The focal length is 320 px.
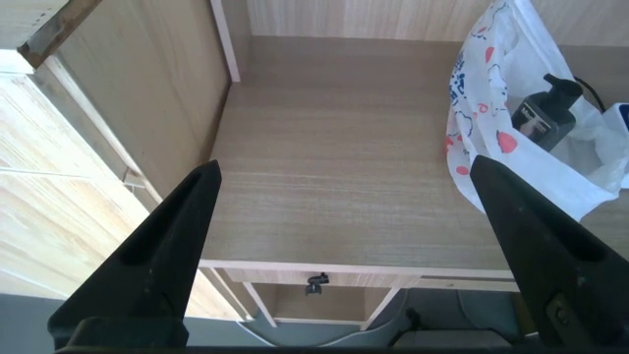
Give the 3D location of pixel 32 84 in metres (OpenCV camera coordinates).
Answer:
(-0.193, -0.069, 0.222)

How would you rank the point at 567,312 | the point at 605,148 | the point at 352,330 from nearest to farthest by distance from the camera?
the point at 567,312, the point at 605,148, the point at 352,330

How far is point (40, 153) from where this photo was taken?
0.971 ft

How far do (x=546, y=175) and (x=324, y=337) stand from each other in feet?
2.726

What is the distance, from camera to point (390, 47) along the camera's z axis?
0.636 metres

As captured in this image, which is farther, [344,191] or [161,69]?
[344,191]

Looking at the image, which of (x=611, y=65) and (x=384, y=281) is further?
(x=611, y=65)

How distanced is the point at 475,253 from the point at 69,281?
821 millimetres

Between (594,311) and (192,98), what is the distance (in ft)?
1.502

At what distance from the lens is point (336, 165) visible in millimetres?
474

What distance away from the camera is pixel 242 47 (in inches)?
22.52

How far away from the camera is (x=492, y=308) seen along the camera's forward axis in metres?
1.043

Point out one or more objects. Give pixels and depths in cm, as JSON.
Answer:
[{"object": "bag", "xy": [511, 147], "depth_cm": 37.9}]

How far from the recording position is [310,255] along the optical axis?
39.9 cm

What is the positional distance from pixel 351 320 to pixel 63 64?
88.7 centimetres

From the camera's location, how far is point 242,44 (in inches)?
22.51

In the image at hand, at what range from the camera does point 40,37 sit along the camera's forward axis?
0.218 metres

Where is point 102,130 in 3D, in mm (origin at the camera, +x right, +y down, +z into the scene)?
(-187, -48, 286)
